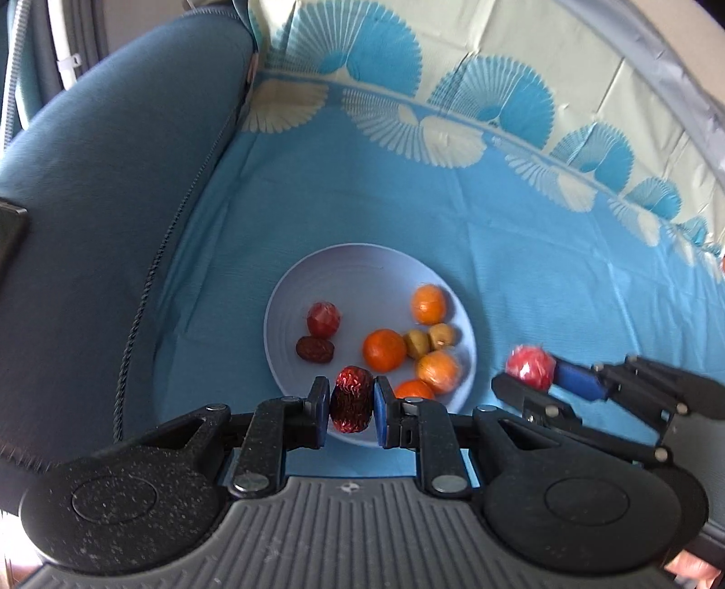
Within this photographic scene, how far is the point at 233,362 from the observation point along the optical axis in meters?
0.268

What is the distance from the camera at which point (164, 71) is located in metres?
0.251

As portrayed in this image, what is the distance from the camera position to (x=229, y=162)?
0.390 metres

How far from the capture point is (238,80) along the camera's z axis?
387 millimetres

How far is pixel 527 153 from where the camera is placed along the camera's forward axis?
0.570 m

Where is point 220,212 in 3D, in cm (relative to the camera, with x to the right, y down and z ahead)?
(-14.9, -10.1, 34.9)

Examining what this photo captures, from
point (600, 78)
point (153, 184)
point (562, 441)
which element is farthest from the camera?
point (600, 78)

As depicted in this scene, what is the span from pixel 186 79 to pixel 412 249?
1.084ft

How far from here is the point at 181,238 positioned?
0.313 m

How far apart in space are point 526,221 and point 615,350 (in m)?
0.241

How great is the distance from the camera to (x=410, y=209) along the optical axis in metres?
0.416

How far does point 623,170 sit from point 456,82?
0.486 meters

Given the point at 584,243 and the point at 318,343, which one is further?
the point at 584,243

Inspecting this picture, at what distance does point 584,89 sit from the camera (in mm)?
450

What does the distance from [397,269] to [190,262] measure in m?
0.210

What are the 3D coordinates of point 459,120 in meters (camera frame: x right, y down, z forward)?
(0.195, -0.335, 0.536)

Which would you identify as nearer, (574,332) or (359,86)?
(574,332)

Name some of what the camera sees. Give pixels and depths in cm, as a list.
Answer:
- oranges (384,350): 27.9 cm
- blue fan-patterned cloth (521,236): 44.3 cm
- sofa (104,190): 18.5 cm
- wrinkled date (351,399): 13.6 cm
